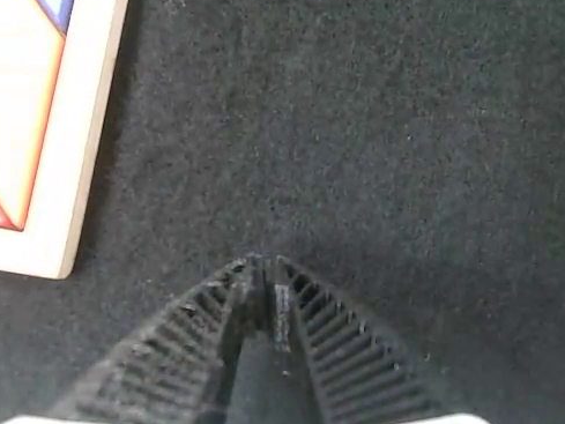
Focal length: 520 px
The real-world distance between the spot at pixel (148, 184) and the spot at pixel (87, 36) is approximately 0.041 meters.
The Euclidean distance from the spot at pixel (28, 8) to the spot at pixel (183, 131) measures 0.050 meters.
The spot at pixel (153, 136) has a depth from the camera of 0.138 meters.
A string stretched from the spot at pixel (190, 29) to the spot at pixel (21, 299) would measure 0.082 meters.
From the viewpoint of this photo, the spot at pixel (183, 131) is 0.138 meters away.
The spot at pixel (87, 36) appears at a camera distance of 0.137 meters.
